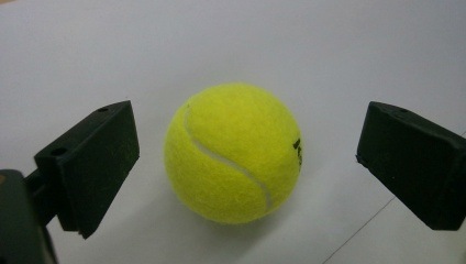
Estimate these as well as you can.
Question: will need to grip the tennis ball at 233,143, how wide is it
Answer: 6 cm.

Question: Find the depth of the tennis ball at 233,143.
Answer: 9 cm.

